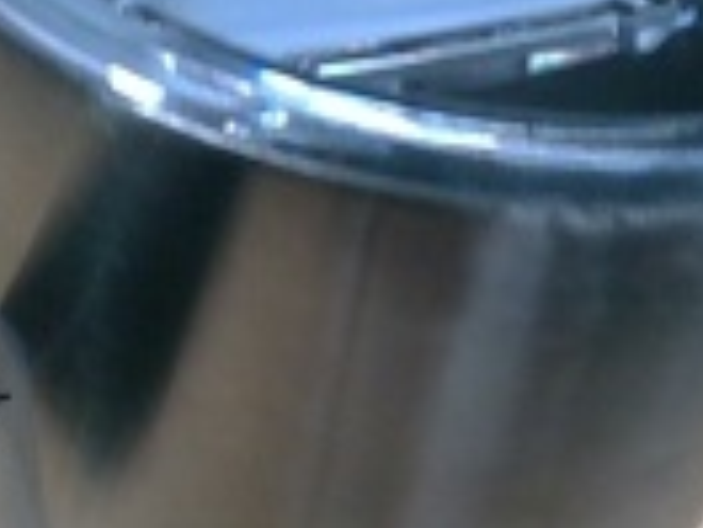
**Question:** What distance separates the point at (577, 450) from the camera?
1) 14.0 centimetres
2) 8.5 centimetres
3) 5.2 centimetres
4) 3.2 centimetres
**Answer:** 2)

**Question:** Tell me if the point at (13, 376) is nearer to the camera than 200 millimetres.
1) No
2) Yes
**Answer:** 2)

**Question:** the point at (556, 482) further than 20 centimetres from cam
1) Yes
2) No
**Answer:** 2)

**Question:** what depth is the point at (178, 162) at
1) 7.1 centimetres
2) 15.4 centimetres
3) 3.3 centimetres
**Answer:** 1)

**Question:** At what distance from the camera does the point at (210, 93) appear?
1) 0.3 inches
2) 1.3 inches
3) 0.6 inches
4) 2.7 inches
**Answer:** 4)

